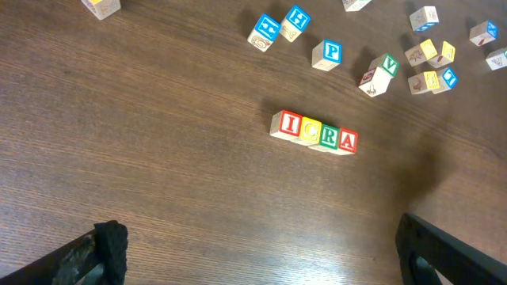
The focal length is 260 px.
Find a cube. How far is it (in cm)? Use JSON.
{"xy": [263, 35], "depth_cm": 33.4}
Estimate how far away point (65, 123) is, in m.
0.27
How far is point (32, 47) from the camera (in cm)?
27.1
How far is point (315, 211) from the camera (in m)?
0.36
